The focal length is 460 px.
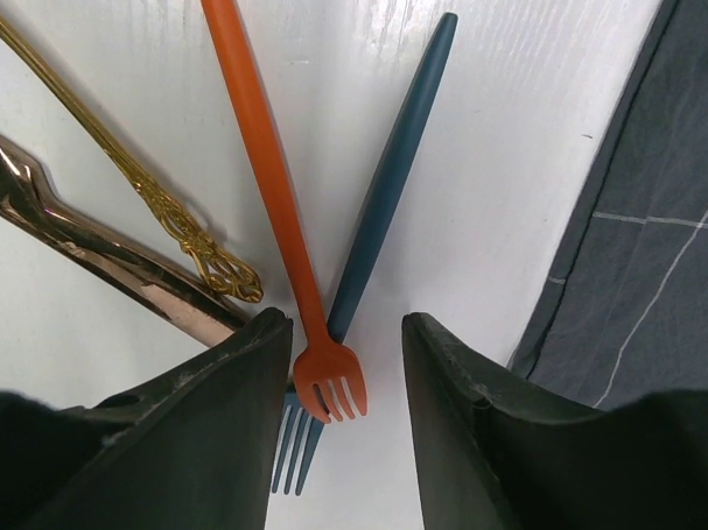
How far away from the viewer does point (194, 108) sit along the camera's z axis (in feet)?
0.393

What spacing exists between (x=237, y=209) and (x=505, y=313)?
0.100m

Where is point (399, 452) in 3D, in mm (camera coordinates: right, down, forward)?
(20, 83, 202)

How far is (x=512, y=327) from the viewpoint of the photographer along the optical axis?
6.64 inches

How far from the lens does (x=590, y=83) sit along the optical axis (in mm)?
124

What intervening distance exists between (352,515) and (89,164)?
0.640ft

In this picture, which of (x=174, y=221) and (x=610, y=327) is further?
(x=610, y=327)

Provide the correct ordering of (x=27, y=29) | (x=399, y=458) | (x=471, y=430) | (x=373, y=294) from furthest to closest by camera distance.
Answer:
(x=399, y=458) > (x=373, y=294) > (x=27, y=29) > (x=471, y=430)

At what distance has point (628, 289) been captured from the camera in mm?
162

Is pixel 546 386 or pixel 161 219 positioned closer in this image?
pixel 161 219

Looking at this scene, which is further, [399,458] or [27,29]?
[399,458]

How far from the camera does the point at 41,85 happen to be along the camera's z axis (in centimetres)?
11.4

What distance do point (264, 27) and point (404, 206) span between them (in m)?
0.062

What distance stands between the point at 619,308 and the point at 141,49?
0.569 feet

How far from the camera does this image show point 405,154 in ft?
0.418

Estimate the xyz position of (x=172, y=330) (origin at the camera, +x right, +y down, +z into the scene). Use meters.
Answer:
(-0.063, 0.022, 0.157)

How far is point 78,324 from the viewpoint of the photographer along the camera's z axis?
0.153 m

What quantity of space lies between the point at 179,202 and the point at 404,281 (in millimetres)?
75

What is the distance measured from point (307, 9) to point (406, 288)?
0.088m

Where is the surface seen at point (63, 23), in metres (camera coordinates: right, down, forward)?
(-0.069, -0.058, 0.107)

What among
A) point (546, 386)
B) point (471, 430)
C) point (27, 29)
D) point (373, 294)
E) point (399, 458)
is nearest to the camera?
point (471, 430)

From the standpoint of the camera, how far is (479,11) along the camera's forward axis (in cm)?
11.3

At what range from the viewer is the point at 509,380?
86mm
